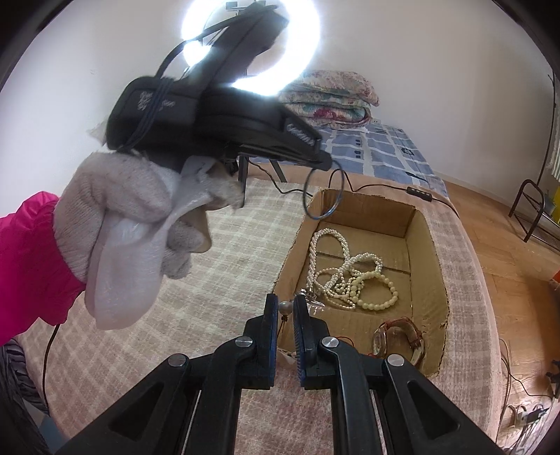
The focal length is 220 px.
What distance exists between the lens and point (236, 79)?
80 millimetres

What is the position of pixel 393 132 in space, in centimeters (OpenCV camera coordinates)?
(68.0, -66.9, 105.4)

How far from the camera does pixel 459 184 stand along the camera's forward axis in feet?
4.131

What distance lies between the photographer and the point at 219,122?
0.252ft

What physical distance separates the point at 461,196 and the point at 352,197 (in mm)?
1455

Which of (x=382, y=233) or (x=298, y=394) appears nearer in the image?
(x=298, y=394)

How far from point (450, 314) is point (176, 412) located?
12.34 inches

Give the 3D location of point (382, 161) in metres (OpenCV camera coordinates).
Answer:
(0.347, -0.282, 0.645)

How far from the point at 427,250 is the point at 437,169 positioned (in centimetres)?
157.4

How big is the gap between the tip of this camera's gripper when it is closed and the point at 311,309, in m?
0.124

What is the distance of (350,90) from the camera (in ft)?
2.567

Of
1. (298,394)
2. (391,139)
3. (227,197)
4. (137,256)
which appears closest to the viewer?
(137,256)

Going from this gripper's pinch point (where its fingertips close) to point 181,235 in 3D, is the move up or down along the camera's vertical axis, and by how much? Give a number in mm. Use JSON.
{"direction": "up", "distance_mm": 41}

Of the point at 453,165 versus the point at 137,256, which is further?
the point at 453,165

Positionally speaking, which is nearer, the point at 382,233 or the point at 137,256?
the point at 137,256

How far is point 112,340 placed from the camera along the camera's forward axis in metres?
0.203

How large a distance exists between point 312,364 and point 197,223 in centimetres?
9.3

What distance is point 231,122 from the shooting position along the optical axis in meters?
0.077

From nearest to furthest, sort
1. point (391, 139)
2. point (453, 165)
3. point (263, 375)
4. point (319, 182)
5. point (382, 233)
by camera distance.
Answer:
point (263, 375) → point (382, 233) → point (319, 182) → point (391, 139) → point (453, 165)

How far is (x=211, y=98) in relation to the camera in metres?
0.074

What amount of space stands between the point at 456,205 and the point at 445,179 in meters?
0.411

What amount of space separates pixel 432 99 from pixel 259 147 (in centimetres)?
166.7

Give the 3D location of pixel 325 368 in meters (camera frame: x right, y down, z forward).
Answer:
(0.016, 0.046, 0.068)

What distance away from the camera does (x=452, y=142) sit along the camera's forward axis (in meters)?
1.093

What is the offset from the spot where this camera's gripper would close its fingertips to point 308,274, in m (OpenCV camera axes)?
(0.033, 0.004, 0.149)

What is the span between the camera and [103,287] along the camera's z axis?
0.083m

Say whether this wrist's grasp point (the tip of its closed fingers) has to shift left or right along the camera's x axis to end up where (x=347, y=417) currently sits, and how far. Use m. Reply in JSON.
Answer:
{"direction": "right", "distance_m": 0.017}
